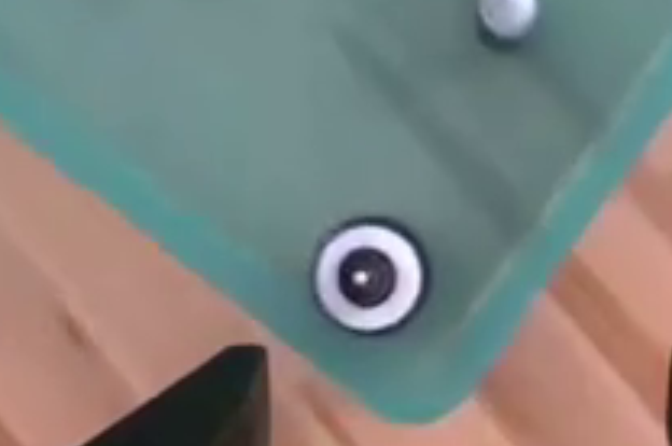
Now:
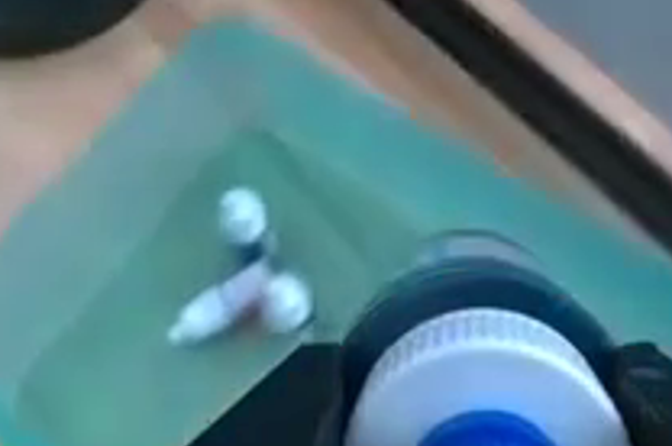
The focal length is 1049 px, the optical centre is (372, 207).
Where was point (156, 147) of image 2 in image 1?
out of view
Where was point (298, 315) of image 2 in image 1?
out of view
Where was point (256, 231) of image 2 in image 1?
out of view
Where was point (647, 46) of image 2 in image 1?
out of view
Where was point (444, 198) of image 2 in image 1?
out of view
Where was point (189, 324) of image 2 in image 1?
out of view
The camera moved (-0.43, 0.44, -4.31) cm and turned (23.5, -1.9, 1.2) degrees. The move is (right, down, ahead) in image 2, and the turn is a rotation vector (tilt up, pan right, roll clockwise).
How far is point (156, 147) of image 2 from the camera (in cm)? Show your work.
Same point in image 1: out of view, so can't triangulate
Depth ≈ 48.0 cm
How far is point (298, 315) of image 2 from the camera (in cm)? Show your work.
Same point in image 1: out of view, so can't triangulate
Depth ≈ 40.1 cm
